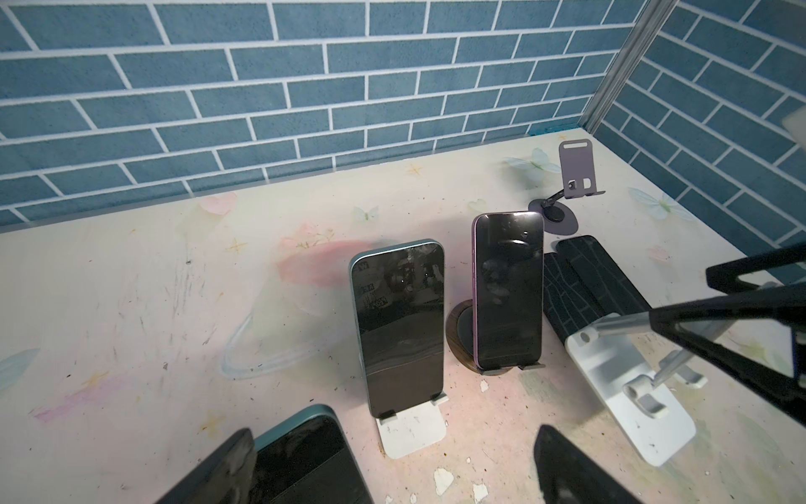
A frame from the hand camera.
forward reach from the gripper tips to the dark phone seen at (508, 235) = 19cm.
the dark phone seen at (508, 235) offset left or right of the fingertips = Right by 11cm.
